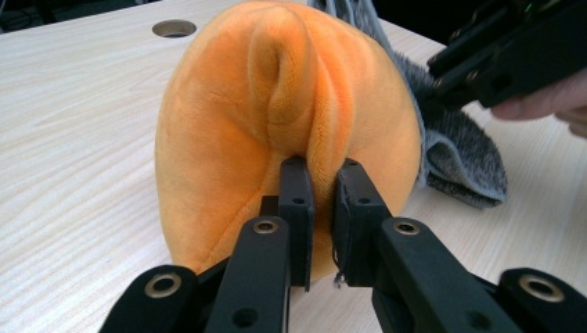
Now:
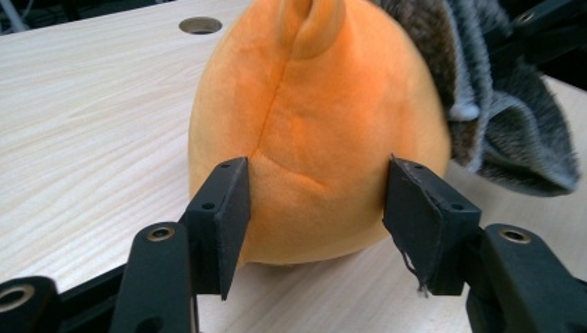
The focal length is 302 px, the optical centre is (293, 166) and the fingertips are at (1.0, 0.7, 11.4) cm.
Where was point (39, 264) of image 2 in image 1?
[2, 278]
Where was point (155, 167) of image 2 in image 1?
[125, 174]
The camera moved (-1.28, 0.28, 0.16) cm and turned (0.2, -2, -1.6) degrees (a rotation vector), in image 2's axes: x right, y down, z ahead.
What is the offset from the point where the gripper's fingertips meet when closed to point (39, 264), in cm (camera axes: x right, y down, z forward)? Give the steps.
Same point in image 1: (2, 278)
Lens distortion: small
With the camera's turn undone = (2, 278) rotated by (-0.2, 2, 1.6) degrees = (18, 268)
Disparity in x = 18 − 39 = -21 px
Pixels from centre = 18 − 293 = -275 px
Depth = (focal length × move right − pixels from centre × move ahead) / disparity = (302 × (-1.28) − (-275) × 0.16) / (-21) = (-386.56 − (-44)) / (-21) = -342.56 / (-21) = 16.3 cm
Right of the camera ≈ -13.9 cm
Down from the camera ≈ 5.3 cm
From the fingertips = (right, down, depth) − fingertips = (-13.9, 5.3, 16.3) − (1.0, 0.7, 11.4) = (-14.9, 4.6, 4.9) cm
Between the fingers? no
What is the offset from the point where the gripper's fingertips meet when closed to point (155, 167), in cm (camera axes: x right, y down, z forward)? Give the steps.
Same point in image 1: (125, 174)
Lens distortion: small
With the camera's turn undone = (125, 174) rotated by (-0.2, 2, 1.6) degrees = (138, 170)
Disparity in x = 138 − 155 = -17 px
Pixels from centre = 138 − 293 = -155 px
Depth = (focal length × move right − pixels from centre × move ahead) / disparity = (302 × (-1.28) − (-155) × 0.16) / (-17) = (-386.56 − (-24.8)) / (-17) = -361.76 / (-17) = 21.3 cm
Right of the camera = (x − centre x) × depth / focal length = (155 − 293) × 21.3 / 302 = -9.7 cm
Down from the camera = (y − centre y) × depth / focal length = (167 − 166) × 21.3 / 302 = 0.1 cm
From the fingertips = (right, down, depth) − fingertips = (-9.7, 0.1, 21.3) − (1.0, 0.7, 11.4) = (-10.7, -0.6, 9.9) cm
Between the fingers? no
